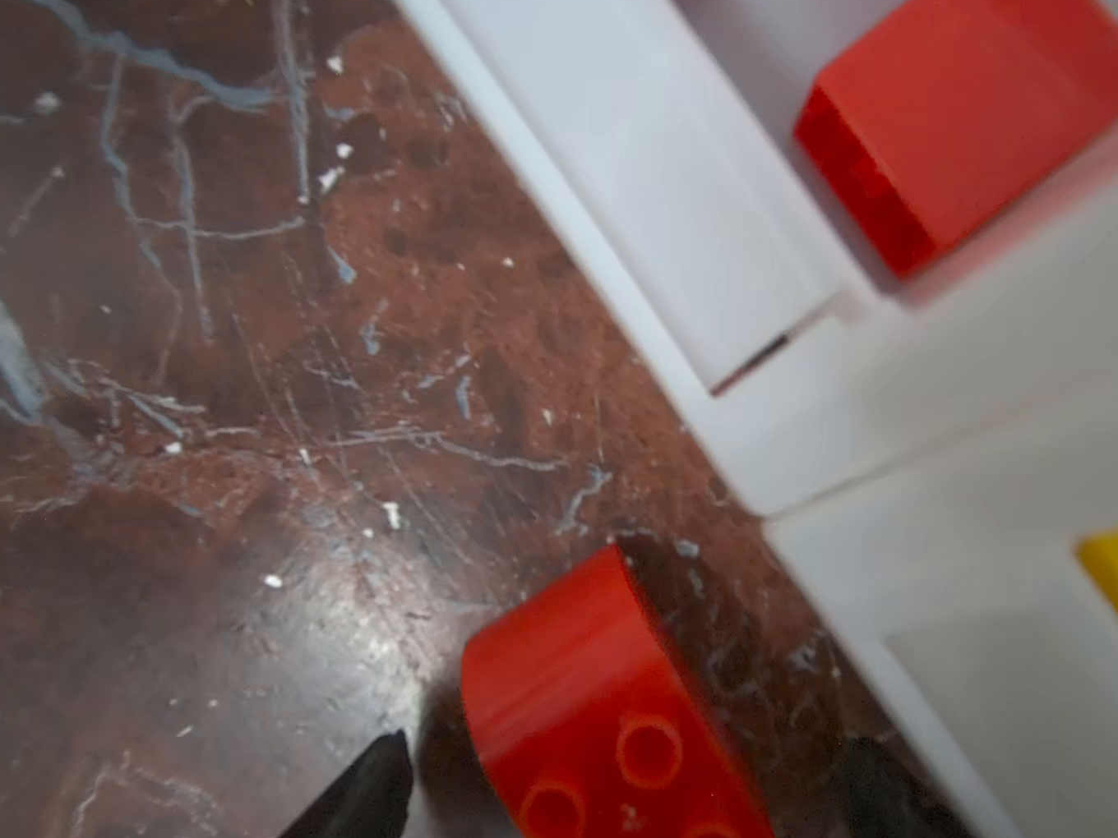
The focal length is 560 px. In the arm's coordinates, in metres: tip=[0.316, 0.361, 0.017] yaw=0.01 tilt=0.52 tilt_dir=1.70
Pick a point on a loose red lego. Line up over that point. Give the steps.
Loose red lego: pixel (618, 750)
Where the gripper would land: (611, 761)
Offset right in the image ≈ 0.002 m
Offset up in the image ≈ 0.010 m
Image right, in the arm's axes = (cos(yaw), sin(yaw)) = (cos(0.01), sin(0.01)) = (1.000, 0.010)
Image up, in the arm's axes = (-sin(yaw), cos(yaw)) = (-0.010, 1.000)
Move = offset right × image right + offset up × image up = 0.002 × (1.000, 0.010) + 0.010 × (-0.010, 1.000) = (0.002, 0.010) m
Goal = tip + move = (0.316, 0.361) + (0.002, 0.010) = (0.318, 0.371) m
Distance to move = √(0.002² + 0.010²) = 0.010 m
Lined up before moving (within 0.02 m)? 0.010 < 0.02, so yes
